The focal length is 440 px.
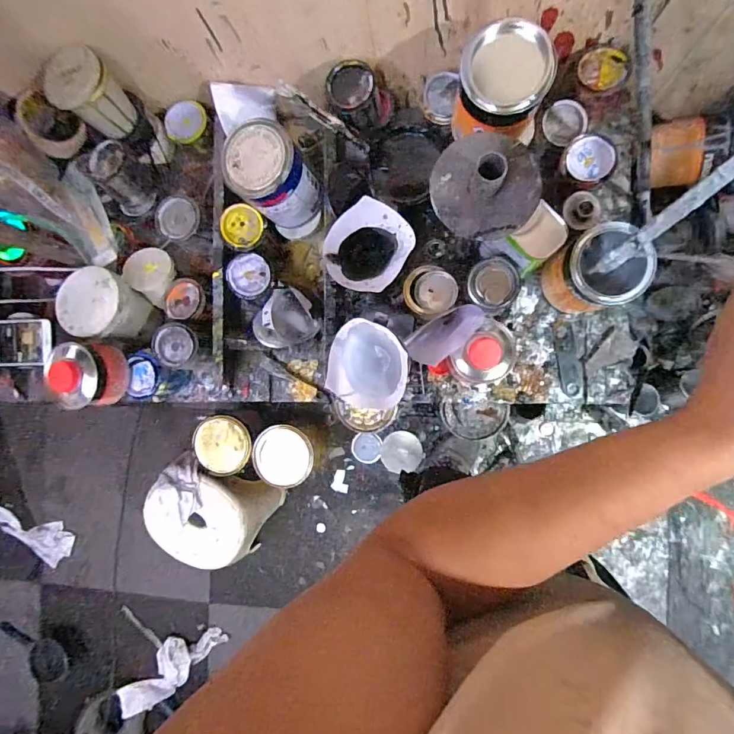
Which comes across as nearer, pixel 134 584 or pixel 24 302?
pixel 24 302

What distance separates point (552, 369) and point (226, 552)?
3.016 ft

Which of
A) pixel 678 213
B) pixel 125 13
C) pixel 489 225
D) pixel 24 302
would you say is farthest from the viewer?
pixel 24 302

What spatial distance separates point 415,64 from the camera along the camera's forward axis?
671 millimetres

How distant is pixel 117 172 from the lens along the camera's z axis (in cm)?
69.5

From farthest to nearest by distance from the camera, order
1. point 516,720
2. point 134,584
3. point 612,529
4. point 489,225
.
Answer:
1. point 134,584
2. point 489,225
3. point 612,529
4. point 516,720

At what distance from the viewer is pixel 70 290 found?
2.283 feet

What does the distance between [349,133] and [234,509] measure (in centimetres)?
93.2

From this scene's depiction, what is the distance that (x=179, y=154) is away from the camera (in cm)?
79.1

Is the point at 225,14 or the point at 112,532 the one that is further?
the point at 112,532

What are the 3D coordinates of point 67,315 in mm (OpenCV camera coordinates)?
(-475, -82, 696)

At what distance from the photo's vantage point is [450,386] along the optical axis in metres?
0.748

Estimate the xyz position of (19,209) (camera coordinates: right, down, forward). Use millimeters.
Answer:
(-571, -259, 721)

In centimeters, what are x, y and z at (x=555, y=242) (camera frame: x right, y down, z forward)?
(24.0, -15.9, 55.7)

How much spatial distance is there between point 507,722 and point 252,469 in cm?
106.0

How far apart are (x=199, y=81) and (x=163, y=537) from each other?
103.4 cm

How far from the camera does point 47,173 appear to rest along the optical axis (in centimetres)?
74.9

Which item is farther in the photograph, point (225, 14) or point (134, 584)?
point (134, 584)

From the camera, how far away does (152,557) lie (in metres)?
1.340

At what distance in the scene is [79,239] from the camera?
74.3 cm

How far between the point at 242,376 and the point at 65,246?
0.360 m

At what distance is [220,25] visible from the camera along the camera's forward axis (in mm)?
592

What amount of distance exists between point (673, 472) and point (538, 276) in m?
0.516
